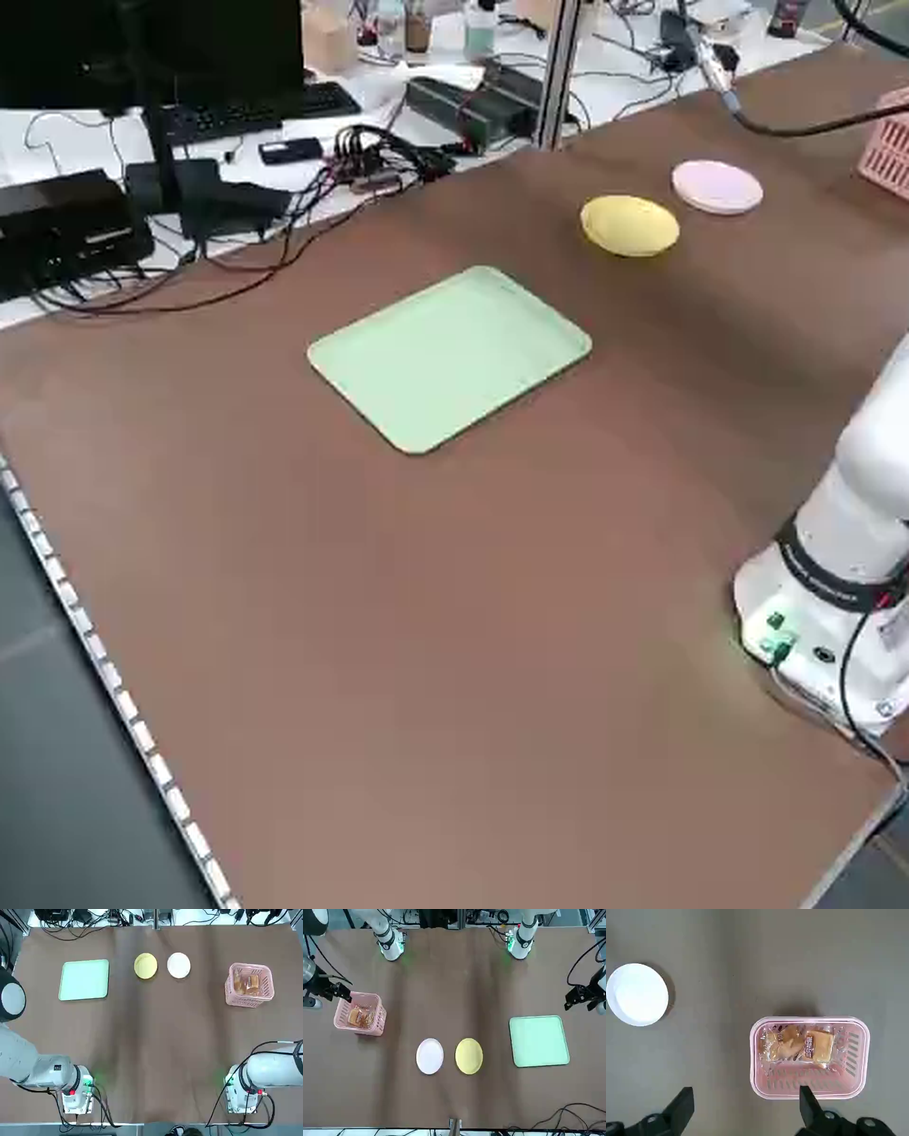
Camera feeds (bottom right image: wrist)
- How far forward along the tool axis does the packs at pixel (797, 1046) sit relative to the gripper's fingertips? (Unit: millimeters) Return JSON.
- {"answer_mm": 360}
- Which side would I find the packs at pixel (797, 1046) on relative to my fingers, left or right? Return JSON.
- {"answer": "right"}
